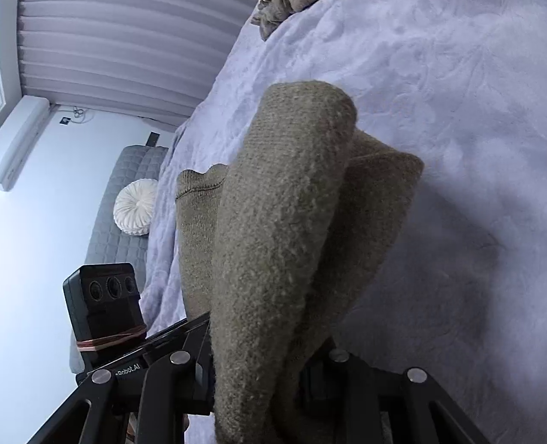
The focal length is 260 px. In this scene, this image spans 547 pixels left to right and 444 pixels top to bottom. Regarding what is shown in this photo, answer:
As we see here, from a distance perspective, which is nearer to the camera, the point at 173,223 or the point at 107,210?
the point at 173,223

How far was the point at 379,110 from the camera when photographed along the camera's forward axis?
21.1cm

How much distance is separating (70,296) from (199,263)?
0.392 feet

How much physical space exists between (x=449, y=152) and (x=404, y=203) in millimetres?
109

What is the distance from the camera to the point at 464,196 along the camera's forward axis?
135mm

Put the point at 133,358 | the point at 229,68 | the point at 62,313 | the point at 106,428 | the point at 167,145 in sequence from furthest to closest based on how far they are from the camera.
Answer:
the point at 167,145 → the point at 62,313 → the point at 229,68 → the point at 133,358 → the point at 106,428

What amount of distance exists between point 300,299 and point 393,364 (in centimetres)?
13.0

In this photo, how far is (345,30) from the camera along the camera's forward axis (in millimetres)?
264

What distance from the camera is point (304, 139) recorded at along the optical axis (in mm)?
62

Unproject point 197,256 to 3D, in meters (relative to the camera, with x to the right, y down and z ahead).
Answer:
(-0.058, 0.026, 0.196)

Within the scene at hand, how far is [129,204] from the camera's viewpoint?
1.42 m

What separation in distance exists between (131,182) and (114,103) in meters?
0.97

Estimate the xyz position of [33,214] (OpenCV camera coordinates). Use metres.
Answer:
(-1.746, -0.096, 1.332)

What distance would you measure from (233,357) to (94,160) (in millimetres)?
2282

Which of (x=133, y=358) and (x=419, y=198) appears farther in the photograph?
(x=419, y=198)

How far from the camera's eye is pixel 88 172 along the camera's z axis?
5.509 feet

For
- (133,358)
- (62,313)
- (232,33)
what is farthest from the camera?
(232,33)

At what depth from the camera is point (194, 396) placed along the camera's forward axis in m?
0.06

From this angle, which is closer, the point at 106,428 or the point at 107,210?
the point at 106,428

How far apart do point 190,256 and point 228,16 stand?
69.51 inches

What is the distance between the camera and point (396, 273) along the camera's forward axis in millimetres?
167

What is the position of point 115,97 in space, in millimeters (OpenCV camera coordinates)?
(-1361, -1132, 1825)

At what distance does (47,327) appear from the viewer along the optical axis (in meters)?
1.12
